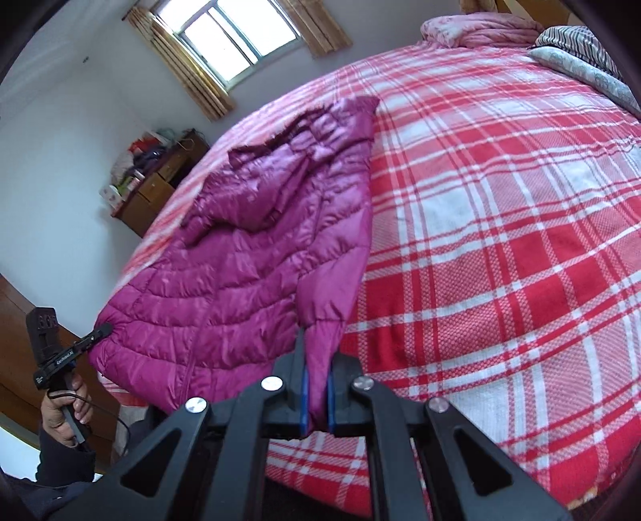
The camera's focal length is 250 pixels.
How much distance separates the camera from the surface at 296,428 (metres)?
Approx. 0.068m

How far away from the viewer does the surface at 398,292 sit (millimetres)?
Approx. 180mm

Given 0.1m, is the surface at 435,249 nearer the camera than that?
No

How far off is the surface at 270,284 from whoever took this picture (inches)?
Approx. 7.6in

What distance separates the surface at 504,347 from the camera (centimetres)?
Approx. 12.0cm

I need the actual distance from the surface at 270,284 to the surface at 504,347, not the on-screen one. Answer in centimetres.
Approx. 17.9cm

